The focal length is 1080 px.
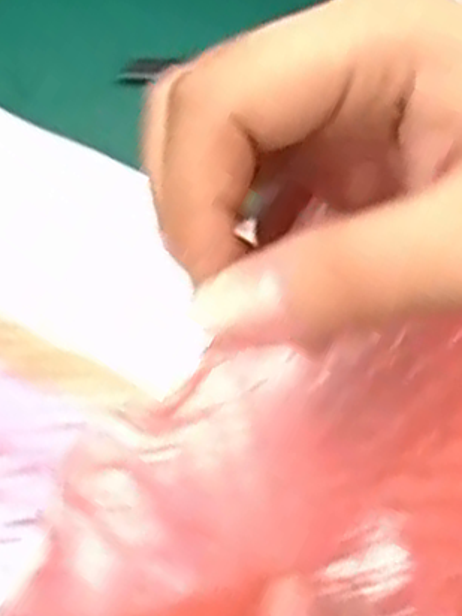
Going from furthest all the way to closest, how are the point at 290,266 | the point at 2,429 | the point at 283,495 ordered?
1. the point at 2,429
2. the point at 283,495
3. the point at 290,266

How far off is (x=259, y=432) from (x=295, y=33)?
9.2 centimetres

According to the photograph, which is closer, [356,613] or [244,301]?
[244,301]

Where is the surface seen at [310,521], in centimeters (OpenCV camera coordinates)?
(1.9, 5.1, 26.2)

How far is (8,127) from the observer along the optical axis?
55.8cm

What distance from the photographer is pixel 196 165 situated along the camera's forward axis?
0.208 m

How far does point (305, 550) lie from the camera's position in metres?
0.265

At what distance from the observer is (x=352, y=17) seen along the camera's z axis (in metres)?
0.206

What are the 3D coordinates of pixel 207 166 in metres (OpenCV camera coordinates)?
(-0.005, -0.027, 0.206)

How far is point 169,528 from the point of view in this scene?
9.50 inches

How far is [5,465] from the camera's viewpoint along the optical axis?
16.03 inches

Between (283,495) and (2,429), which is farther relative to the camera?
(2,429)

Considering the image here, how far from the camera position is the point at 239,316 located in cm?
20.7

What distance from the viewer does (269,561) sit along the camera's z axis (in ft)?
0.870

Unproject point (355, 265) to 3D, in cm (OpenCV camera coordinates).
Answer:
(2.4, -0.8, 20.3)

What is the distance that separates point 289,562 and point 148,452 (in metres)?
0.047

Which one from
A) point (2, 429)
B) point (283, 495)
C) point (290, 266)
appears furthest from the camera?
point (2, 429)

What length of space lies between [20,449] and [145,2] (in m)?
0.382

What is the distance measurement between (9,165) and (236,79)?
14.78 inches

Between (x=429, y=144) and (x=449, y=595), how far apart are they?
0.120m

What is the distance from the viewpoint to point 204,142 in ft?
0.674

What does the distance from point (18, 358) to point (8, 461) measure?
48 millimetres
